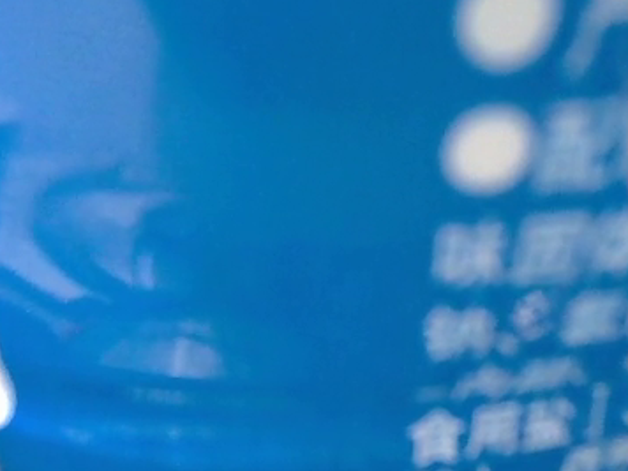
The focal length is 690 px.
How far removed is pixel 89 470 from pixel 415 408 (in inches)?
1.08

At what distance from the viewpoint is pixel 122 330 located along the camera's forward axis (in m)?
0.050

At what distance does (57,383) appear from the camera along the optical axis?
5.4 cm

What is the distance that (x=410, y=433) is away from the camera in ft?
0.169

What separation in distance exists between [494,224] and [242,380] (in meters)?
0.021

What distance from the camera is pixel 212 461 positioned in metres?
0.053

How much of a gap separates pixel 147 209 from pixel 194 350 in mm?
11

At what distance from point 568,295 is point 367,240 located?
0.050 ft

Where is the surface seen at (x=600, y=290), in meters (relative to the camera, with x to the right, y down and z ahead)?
(0.021, 0.004, 0.048)

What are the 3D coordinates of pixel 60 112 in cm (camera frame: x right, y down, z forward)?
(-1.6, -0.8, 4.5)

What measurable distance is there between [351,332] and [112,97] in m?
0.022

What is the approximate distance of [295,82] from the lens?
0.139ft

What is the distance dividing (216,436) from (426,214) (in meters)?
0.024

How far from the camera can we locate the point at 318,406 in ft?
0.167

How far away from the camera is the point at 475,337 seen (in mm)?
49

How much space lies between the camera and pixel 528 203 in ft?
0.147

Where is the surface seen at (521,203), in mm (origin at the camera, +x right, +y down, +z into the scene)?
(14, -2, 45)

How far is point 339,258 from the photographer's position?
0.151 feet
